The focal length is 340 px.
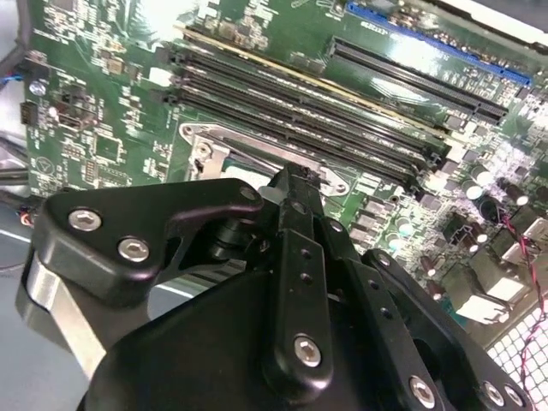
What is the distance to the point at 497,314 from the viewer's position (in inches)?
7.72

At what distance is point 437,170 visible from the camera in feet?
0.57

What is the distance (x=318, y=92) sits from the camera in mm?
170

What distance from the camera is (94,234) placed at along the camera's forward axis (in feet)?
0.22

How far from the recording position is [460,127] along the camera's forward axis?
6.84 inches

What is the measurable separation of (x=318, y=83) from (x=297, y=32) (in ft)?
0.08

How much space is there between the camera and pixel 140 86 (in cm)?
18.3

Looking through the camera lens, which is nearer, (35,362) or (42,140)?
(35,362)

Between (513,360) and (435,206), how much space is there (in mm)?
93

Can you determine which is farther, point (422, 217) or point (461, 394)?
point (422, 217)

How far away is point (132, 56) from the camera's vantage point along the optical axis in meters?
0.17

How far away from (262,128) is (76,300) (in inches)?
5.42

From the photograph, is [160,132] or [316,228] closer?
[316,228]

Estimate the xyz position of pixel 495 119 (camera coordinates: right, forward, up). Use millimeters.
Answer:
(106, 160, 40)

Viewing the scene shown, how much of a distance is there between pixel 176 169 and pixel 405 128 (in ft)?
0.43

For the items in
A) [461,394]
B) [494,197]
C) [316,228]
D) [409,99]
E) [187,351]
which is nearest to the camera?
[187,351]

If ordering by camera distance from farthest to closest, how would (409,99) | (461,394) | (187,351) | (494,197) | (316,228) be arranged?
(494,197) > (409,99) > (316,228) > (461,394) > (187,351)

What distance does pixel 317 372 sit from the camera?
60 millimetres

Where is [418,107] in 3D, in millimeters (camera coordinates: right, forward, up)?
(73, 170, 49)

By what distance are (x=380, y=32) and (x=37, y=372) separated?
0.25 meters

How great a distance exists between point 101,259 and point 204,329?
0.02m

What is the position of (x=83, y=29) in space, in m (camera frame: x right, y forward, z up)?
(-0.096, 0.171, 0.089)

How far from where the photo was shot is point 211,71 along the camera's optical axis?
0.17m
